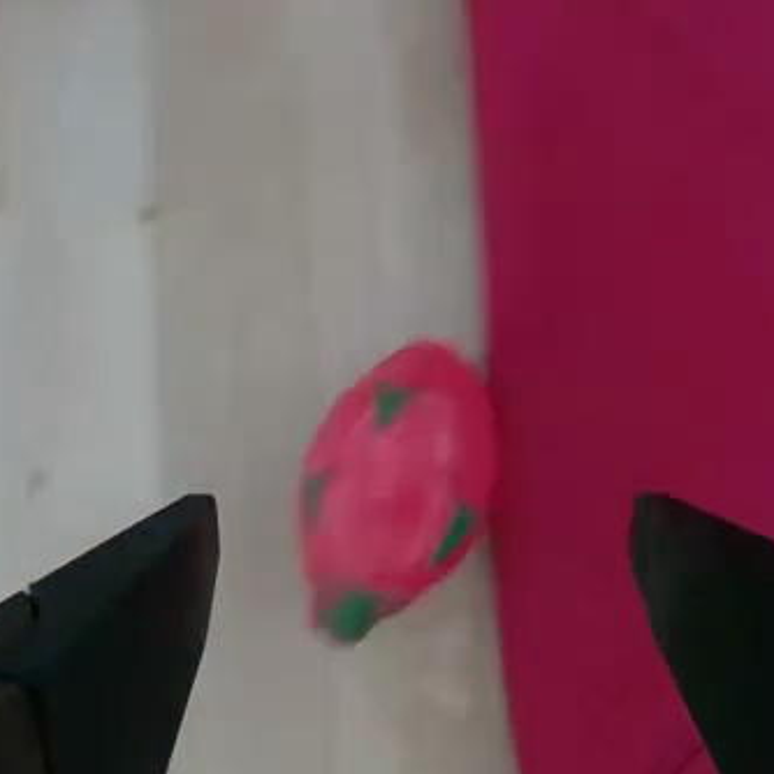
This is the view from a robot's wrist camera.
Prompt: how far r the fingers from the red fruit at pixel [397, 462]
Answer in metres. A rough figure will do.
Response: 0.06

